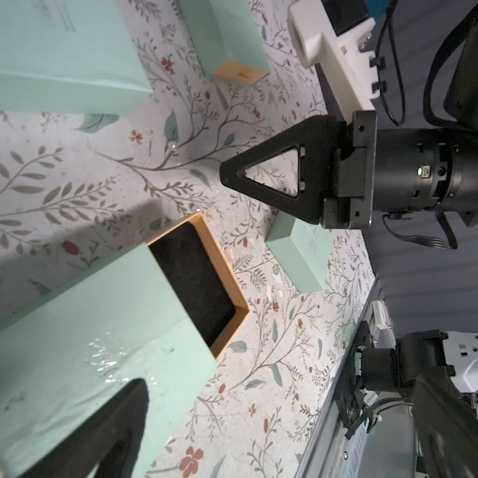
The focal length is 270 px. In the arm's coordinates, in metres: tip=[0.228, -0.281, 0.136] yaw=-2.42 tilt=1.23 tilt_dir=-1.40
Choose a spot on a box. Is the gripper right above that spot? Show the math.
Box: at (14, 55)
Spot straight below the gripper: (108, 387)
Error right in the picture ≈ -0.096 m
Error up in the picture ≈ 0.127 m
Picture right, in the arm's axes = (cos(yaw), sin(yaw)) = (cos(-2.42), sin(-2.42)) = (-0.751, -0.661)
Picture up, in the arm's axes = (-sin(yaw), cos(yaw)) = (0.661, -0.751)
Move = error right × picture right + error up × picture up = -0.096 × (-0.751, -0.661) + 0.127 × (0.661, -0.751) = (0.156, -0.032) m
Target = tip + move = (0.228, -0.281) + (0.156, -0.032) = (0.384, -0.313) m
Distance to move = √(0.156² + (-0.032)²) = 0.159 m
Lined up (within 0.02 m)? 0.159 ≥ 0.02, so no
